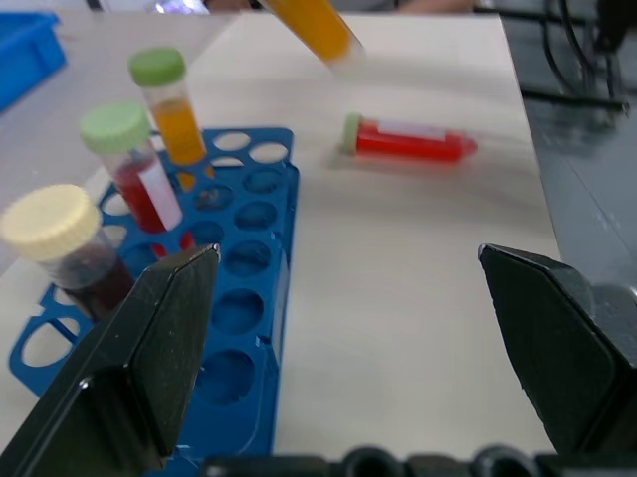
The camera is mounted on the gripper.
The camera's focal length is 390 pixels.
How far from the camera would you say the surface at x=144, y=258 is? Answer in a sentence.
The surface at x=144, y=258 has a depth from the camera of 23.6 cm.
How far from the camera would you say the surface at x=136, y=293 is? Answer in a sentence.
The surface at x=136, y=293 has a depth from the camera of 7.0 cm.
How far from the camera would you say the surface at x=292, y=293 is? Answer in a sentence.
The surface at x=292, y=293 has a depth from the camera of 25.6 cm.
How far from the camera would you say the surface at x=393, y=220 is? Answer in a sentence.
The surface at x=393, y=220 has a depth from the camera of 29.5 cm.
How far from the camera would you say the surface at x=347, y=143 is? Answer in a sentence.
The surface at x=347, y=143 has a depth from the camera of 34.5 cm.
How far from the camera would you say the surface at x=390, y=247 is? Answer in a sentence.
The surface at x=390, y=247 has a depth from the camera of 27.7 cm.
